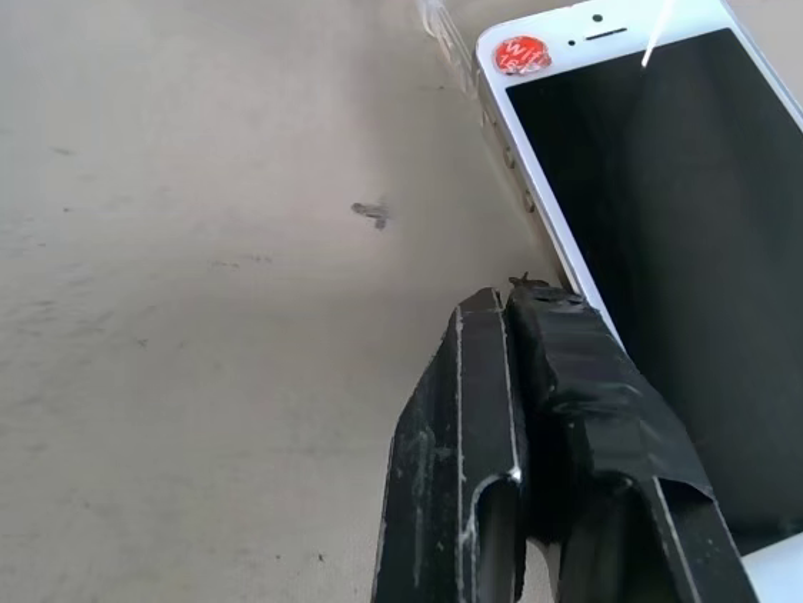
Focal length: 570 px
How long is the red sticker at pixel [522, 53] at its longest point? Roughly is fine.

1 centimetre

what depth is the red sticker at pixel [522, 53] at
A: 11 centimetres
B: 5 centimetres

A: 11 centimetres

